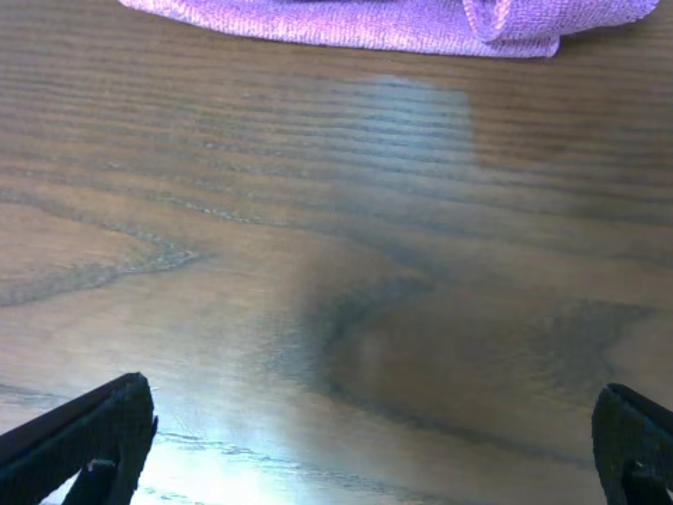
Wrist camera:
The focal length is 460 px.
camera depth of pixel <69, 62>: 0.20 metres
measured distance pixel <453, 24> to pixel <69, 62>: 0.16 metres
depth reading for pixel <178, 365>: 0.16 metres
sensor-to-pixel <313, 126> distance: 0.18 metres
